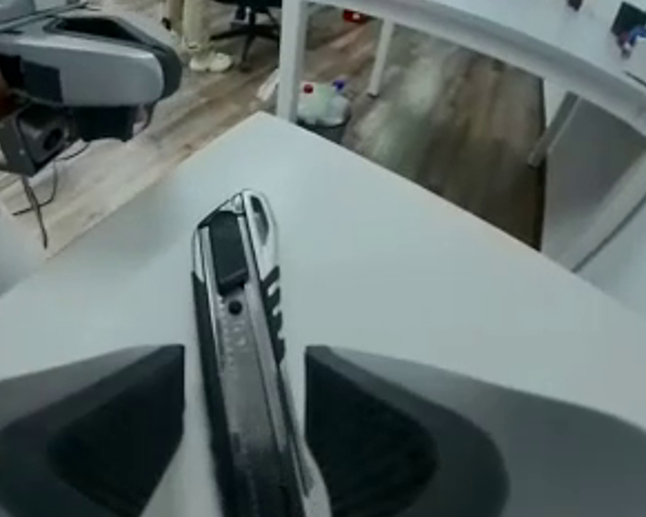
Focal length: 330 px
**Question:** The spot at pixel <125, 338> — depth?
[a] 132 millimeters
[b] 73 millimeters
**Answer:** a

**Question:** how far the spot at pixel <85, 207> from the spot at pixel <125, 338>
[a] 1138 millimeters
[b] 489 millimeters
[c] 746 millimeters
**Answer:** a

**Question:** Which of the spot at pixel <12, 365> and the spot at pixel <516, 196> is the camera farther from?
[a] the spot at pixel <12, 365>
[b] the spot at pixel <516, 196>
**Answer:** b

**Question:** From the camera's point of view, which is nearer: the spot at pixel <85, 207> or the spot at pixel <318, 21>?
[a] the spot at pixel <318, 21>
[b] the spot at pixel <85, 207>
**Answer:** b

